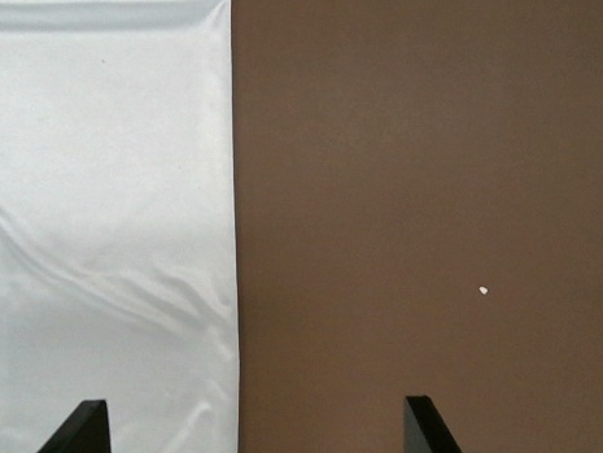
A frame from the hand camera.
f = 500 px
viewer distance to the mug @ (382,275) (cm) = Not visible.
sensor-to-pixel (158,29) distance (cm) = 56.7
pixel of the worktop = (470,169)
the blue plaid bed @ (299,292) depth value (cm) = No blue plaid bed visible.
